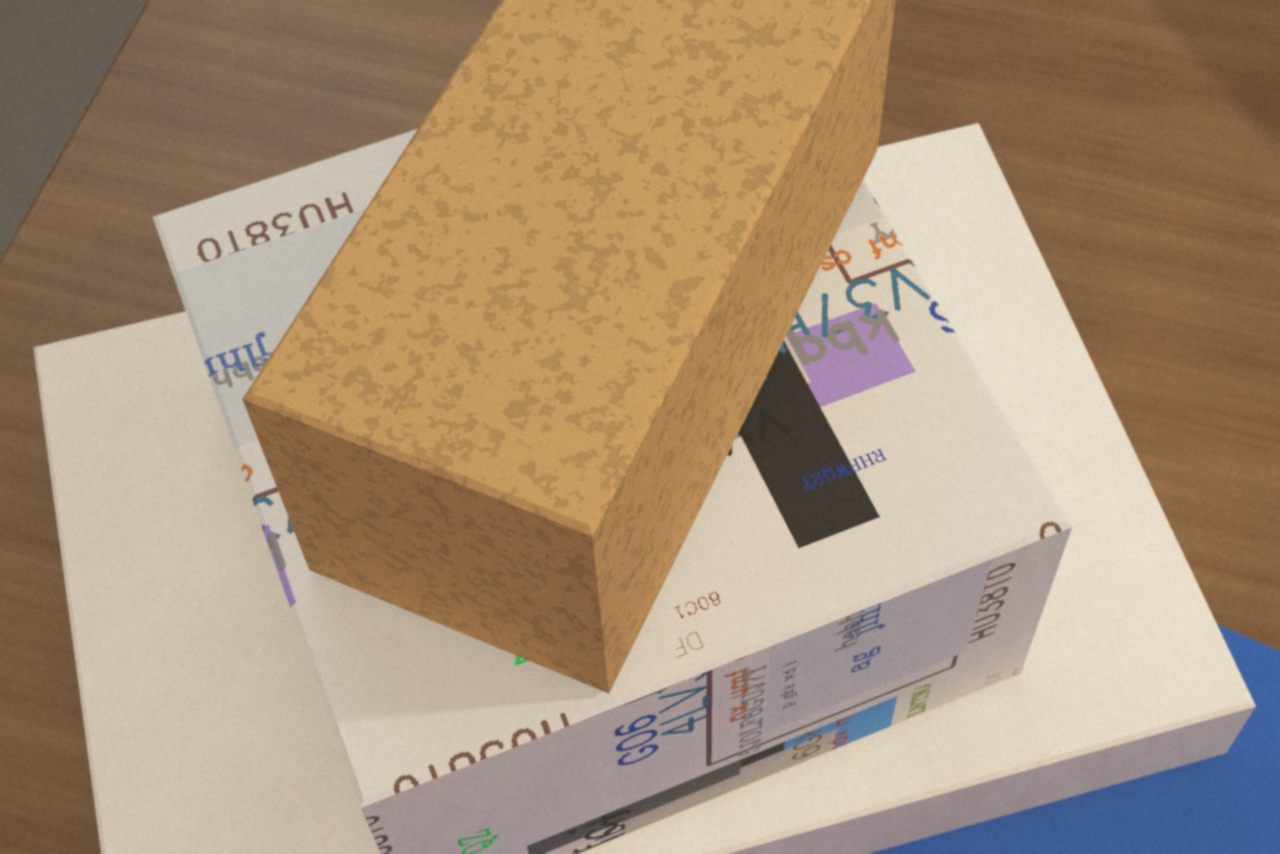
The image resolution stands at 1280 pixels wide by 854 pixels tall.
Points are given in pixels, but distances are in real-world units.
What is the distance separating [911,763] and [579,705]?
0.073m

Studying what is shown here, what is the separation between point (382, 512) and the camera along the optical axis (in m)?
0.237

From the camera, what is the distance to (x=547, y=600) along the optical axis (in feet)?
0.779

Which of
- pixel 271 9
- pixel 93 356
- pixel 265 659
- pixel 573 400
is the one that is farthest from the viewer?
pixel 271 9

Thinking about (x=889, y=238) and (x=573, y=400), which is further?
(x=889, y=238)

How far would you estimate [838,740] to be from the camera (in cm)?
30.2

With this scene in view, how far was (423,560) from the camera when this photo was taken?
0.244 metres

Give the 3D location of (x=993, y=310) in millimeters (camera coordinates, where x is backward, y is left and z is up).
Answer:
(-348, -64, 21)

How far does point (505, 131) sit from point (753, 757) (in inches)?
4.16

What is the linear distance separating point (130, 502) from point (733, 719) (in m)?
0.120

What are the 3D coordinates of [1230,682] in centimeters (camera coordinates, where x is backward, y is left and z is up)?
(-31.0, -9.5, -4.1)

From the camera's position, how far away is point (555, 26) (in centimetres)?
25.4

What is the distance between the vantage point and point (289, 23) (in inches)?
16.59

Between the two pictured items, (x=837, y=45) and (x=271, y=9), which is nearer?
(x=837, y=45)

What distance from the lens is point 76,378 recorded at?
346mm

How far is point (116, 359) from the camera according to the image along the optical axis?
348 millimetres

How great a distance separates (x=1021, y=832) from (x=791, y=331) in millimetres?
98

